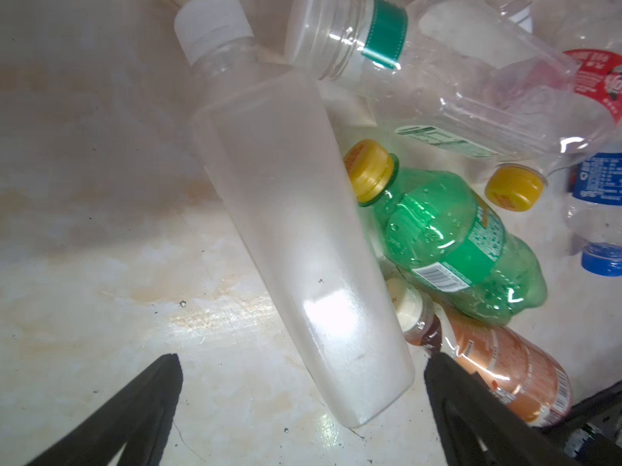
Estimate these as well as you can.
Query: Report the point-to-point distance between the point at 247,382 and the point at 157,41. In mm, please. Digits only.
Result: 199
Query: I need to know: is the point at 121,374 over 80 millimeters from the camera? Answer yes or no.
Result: yes
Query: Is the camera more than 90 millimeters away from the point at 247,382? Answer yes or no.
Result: yes
